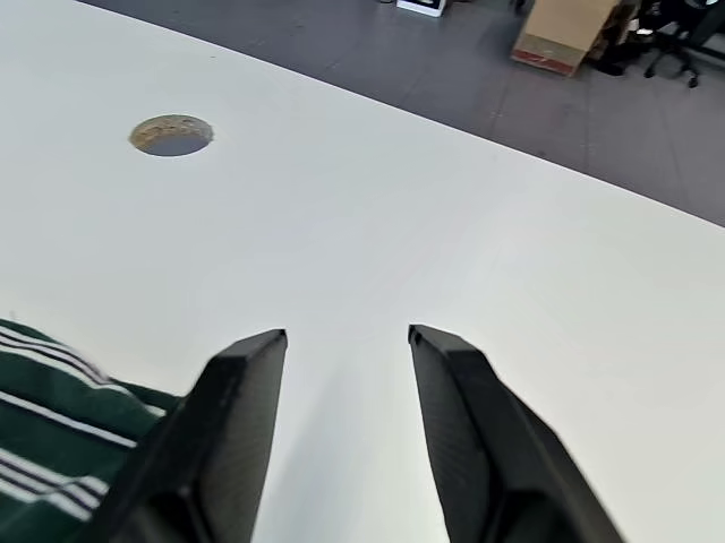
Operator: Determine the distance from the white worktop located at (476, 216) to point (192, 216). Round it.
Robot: 8 inches
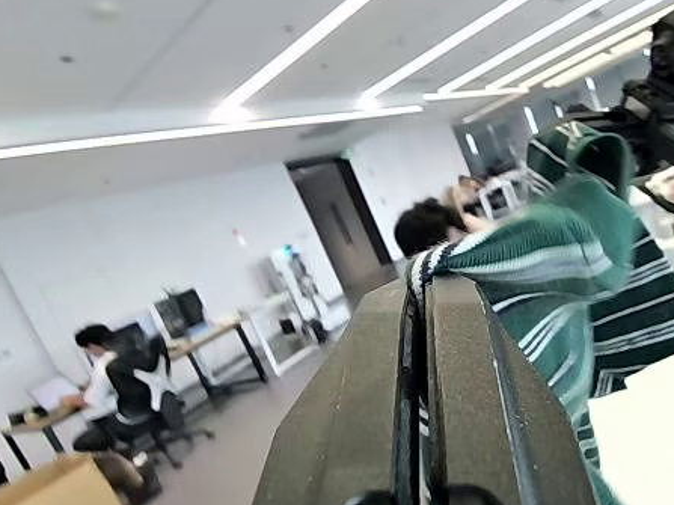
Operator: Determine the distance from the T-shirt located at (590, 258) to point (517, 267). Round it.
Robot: 1 inch
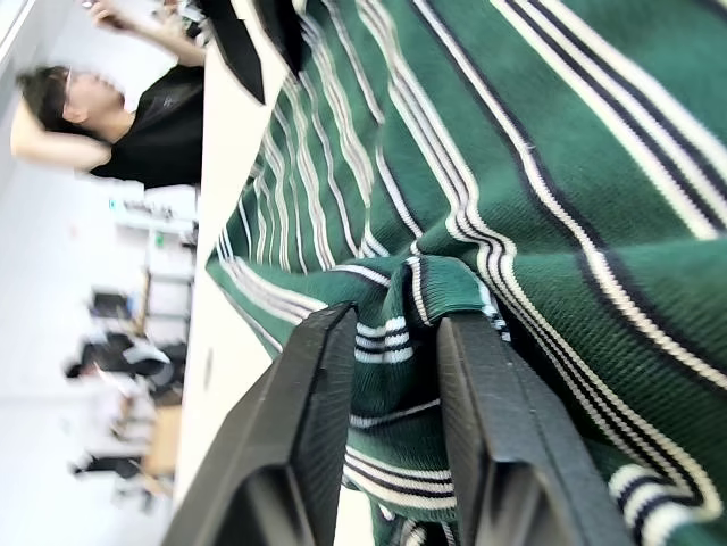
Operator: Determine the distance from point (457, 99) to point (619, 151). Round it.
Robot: 2 inches
